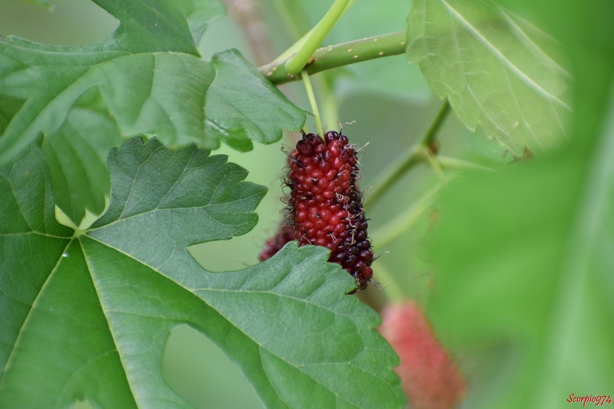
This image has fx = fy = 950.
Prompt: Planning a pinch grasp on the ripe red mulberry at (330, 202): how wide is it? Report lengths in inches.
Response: approx. 0.5 inches

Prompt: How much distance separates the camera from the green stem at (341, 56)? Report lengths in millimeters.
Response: approx. 162 millimeters

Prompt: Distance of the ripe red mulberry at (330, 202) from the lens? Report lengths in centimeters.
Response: approx. 15.9 centimeters

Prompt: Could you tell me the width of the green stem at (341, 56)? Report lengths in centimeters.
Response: approx. 0.4 centimeters

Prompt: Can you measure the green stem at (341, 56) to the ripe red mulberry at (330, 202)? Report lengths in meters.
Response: approx. 0.025 meters

